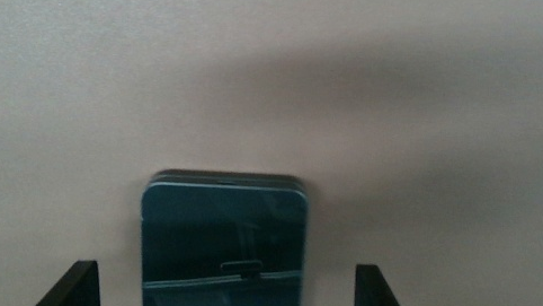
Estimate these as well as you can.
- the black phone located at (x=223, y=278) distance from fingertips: 1 in.
